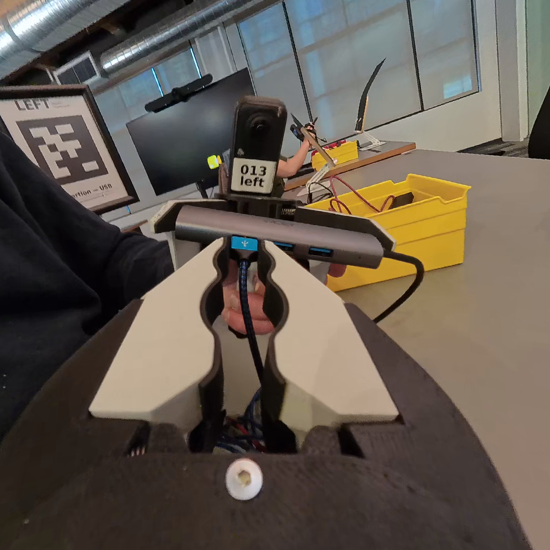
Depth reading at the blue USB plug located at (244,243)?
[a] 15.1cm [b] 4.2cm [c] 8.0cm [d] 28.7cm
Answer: [a] 15.1cm
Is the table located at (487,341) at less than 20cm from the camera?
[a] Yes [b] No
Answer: [b] No
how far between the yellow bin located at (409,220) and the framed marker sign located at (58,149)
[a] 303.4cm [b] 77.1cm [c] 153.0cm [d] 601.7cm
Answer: [b] 77.1cm
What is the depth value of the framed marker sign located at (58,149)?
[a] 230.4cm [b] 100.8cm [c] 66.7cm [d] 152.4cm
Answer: [c] 66.7cm
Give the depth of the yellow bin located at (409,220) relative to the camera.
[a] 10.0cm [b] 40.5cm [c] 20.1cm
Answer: [b] 40.5cm
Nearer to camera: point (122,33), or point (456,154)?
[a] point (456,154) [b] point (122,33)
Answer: [a] point (456,154)
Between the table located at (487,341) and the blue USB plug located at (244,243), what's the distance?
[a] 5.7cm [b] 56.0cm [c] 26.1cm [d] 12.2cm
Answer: [c] 26.1cm
